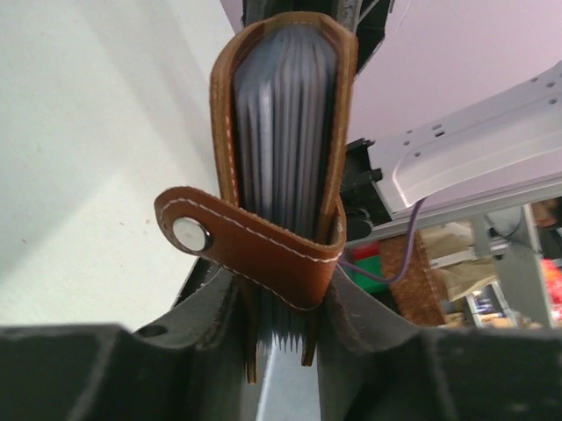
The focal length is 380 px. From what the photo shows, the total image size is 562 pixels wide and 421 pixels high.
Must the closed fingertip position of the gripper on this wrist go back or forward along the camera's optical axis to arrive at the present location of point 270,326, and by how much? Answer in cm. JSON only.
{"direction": "back", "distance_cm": 3.6}

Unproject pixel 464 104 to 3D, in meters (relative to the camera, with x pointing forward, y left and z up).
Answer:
(0.628, -0.308, 0.178)

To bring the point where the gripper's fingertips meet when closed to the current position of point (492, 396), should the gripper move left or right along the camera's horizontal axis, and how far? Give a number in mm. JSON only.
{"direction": "right", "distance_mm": 16}

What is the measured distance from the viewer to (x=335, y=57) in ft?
0.265

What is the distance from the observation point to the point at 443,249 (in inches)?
52.94

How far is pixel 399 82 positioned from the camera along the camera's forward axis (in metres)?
0.626

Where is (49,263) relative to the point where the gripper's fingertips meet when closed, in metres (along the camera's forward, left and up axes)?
(0.043, 0.118, -0.009)

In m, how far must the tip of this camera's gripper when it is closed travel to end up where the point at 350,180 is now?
0.230

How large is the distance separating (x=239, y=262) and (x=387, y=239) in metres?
0.708

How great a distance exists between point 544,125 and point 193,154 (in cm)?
29.9

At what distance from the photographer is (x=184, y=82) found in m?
0.376

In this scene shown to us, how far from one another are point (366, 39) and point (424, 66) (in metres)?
0.507

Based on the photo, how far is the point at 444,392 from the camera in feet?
0.105

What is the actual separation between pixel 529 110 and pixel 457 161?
6.6 cm

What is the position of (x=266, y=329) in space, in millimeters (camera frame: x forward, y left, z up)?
(114, 4, -36)

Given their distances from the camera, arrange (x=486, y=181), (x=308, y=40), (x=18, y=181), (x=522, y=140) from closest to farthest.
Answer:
(x=308, y=40) < (x=18, y=181) < (x=522, y=140) < (x=486, y=181)

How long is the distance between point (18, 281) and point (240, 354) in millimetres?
136

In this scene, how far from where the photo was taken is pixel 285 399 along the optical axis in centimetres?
38.0

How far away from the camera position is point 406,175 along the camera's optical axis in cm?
34.3

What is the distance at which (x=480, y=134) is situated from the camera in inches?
12.36

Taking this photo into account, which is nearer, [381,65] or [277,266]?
[277,266]

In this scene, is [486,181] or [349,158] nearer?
[349,158]

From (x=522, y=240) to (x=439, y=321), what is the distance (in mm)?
326

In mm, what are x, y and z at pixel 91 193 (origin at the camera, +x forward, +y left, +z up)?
(230, 115, 10)

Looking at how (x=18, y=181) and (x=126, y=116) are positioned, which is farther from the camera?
(x=126, y=116)

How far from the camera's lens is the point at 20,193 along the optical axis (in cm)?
18.8

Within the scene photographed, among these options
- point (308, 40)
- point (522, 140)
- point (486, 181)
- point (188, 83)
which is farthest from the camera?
point (486, 181)
